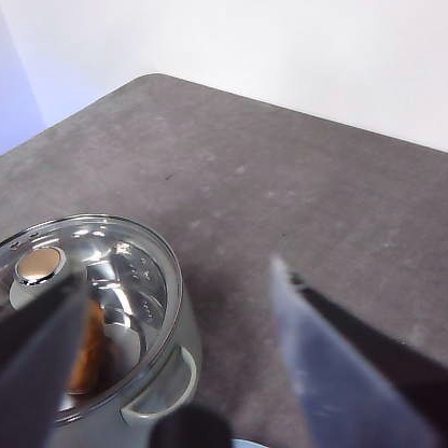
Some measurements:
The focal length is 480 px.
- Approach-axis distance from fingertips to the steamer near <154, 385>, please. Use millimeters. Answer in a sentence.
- Depth-wise, along the approach, the steamer near <154, 385> lies in front of the fingers by 199 mm.
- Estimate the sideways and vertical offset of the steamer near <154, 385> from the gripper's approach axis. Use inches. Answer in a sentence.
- To line the gripper up with the steamer near <154, 385> in its own frame, it should move 0.9 in to the left and 8.8 in down.
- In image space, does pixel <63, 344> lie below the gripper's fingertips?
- Yes.
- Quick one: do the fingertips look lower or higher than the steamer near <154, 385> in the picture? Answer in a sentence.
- In the picture, the fingertips appear higher than the steamer near <154, 385>.
